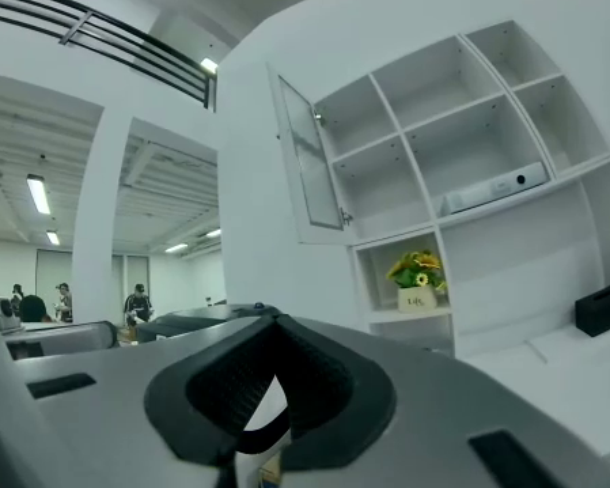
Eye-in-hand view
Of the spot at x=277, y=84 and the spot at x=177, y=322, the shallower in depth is the spot at x=277, y=84.
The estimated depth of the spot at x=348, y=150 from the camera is 961 mm.
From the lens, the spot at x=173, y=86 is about 1423 mm away.
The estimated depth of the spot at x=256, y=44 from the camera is 1436 mm.
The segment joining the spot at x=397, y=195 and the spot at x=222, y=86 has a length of 2087 mm.
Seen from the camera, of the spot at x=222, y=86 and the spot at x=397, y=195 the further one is the spot at x=222, y=86.
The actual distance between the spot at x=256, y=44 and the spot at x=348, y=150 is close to 1713 mm.
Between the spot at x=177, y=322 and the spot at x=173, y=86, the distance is 2174 mm.
